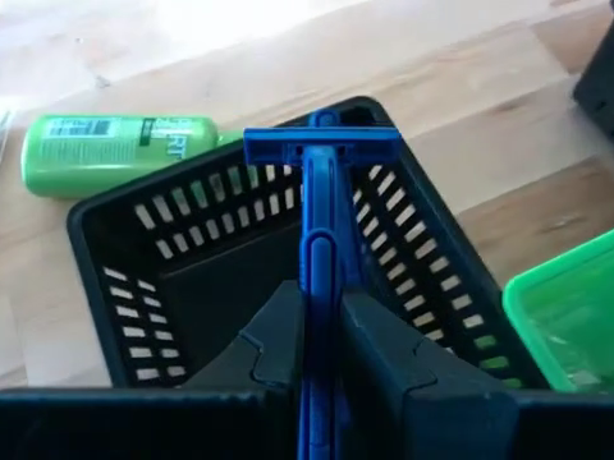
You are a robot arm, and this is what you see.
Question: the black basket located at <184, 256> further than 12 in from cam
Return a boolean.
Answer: False

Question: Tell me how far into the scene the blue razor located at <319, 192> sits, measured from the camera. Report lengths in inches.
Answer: ~4.1 in

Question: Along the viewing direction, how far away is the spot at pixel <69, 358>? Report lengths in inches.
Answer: ~6.1 in

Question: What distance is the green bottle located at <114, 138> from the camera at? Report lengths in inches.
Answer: ~6.4 in

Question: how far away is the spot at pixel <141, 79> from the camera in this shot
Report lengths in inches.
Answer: ~8.0 in

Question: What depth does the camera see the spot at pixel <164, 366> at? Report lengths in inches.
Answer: ~5.3 in

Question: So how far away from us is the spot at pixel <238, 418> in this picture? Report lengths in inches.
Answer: ~1.4 in

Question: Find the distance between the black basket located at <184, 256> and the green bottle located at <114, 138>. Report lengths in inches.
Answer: ~2.2 in

